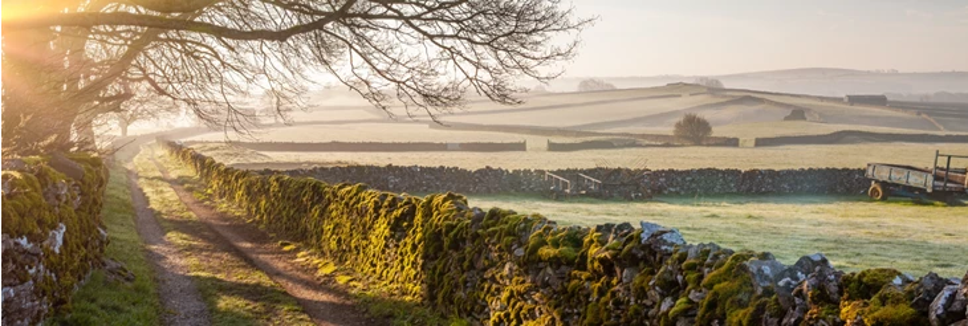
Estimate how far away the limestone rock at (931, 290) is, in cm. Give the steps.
Edges: (914, 308), (947, 278)
True size ≈ 26.9 cm
Size in pixels = √((947 - 914)² + (308 - 278)²) = 45 px
Focal length ≈ 680 px
Distance = focal length × true size / size in pixels = 680 × 26.9 / 45 = 406.5 cm
